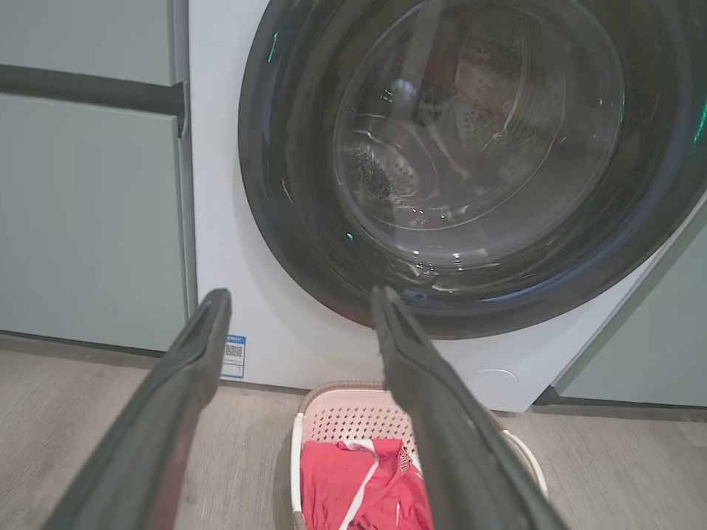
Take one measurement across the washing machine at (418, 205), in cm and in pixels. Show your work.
Physical span: about 56.1 cm
Opposite edges: (194, 205), (695, 205)
Apparent span = 695 - 194 = 501 px
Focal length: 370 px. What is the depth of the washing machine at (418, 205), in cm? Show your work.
Distance from the camera = focal length * physical span / apparent span = 370 * 56.1 / 501 = 41.4 cm
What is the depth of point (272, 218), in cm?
42.0
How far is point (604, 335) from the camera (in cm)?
56.9
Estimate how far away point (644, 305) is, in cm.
51.9
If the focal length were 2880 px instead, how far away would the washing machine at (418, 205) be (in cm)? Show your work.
Distance from the camera = focal length * physical span / apparent span = 2880 * 56.1 / 501 = 322.5 cm
